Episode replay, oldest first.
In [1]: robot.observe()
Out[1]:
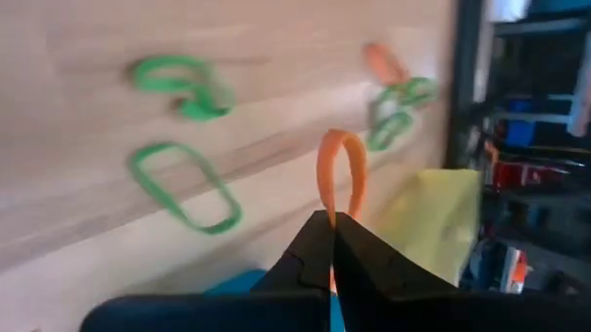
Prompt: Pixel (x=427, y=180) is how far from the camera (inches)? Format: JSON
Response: {"answer_in": 16}

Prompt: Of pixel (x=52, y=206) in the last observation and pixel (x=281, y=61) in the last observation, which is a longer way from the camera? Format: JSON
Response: {"answer": "pixel (x=281, y=61) in the last observation"}

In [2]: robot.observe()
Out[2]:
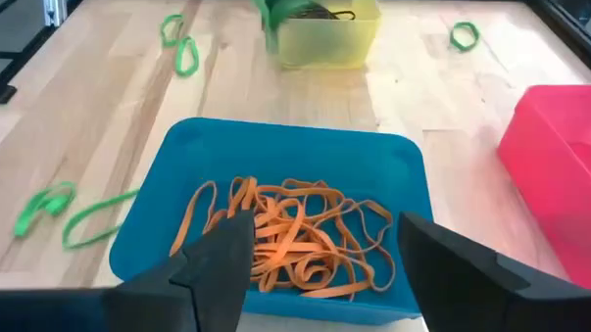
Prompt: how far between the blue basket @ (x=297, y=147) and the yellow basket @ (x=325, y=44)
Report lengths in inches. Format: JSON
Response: {"answer_in": 7}

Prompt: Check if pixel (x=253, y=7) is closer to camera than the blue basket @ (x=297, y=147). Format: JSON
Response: {"answer": false}

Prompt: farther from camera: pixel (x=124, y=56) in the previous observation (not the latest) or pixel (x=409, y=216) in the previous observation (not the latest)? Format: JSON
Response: {"answer": "pixel (x=409, y=216) in the previous observation (not the latest)"}

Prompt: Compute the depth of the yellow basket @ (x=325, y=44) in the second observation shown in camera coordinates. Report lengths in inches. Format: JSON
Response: {"answer_in": 14}

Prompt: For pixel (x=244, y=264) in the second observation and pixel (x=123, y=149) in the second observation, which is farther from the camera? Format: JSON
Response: {"answer": "pixel (x=123, y=149) in the second observation"}

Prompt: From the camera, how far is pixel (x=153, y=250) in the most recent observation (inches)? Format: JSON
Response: {"answer_in": 9}

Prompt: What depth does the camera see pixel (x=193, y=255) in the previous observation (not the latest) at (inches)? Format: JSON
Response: {"answer_in": 7}

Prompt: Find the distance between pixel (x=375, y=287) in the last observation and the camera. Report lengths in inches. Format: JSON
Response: {"answer_in": 9}

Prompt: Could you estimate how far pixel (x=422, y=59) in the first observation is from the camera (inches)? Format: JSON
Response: {"answer_in": 15}

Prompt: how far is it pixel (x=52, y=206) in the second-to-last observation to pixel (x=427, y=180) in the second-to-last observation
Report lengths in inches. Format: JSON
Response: {"answer_in": 15}

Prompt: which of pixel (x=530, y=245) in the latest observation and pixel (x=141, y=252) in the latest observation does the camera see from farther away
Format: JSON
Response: {"answer": "pixel (x=530, y=245) in the latest observation"}

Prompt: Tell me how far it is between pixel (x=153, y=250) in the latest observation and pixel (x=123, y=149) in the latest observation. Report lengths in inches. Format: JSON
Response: {"answer_in": 5}

